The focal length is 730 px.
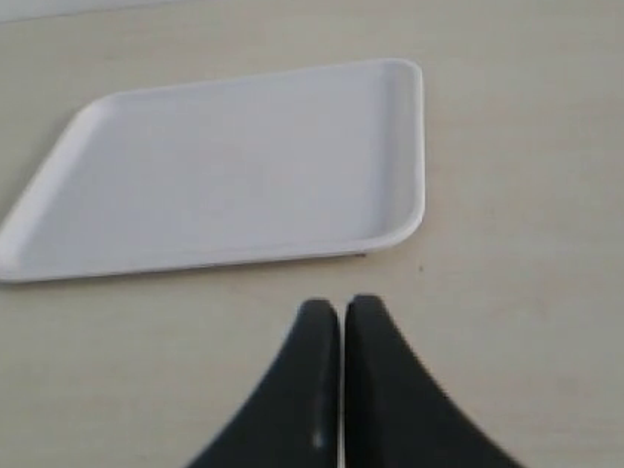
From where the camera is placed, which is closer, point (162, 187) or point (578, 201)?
point (578, 201)

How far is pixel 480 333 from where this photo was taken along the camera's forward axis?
337 millimetres

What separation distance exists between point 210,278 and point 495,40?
0.936 feet

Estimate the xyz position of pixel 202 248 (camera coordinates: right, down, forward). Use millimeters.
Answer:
(-62, 8, 421)

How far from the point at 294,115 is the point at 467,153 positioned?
5.21 inches

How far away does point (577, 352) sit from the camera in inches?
12.54

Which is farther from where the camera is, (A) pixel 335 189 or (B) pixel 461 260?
(A) pixel 335 189

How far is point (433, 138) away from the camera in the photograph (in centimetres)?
45.5

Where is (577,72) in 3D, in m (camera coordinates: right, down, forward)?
(0.178, -0.108, 0.477)

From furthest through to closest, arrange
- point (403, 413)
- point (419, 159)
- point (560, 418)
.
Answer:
point (419, 159)
point (560, 418)
point (403, 413)

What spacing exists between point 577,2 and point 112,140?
14.50 inches

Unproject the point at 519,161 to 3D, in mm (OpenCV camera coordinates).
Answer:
(121, -42, 421)

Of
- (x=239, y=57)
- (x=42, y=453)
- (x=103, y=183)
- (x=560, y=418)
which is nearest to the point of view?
(x=560, y=418)

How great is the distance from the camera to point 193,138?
1.675ft

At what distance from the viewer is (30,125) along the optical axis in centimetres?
57.9

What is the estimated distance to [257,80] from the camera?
1.807 ft

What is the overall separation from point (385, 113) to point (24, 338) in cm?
25.5

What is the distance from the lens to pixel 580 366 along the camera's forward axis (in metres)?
0.313

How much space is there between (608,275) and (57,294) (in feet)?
0.953

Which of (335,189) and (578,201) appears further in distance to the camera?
(335,189)

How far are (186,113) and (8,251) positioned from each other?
0.158 metres

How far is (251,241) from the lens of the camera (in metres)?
0.418

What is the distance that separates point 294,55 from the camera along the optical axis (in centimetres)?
57.9
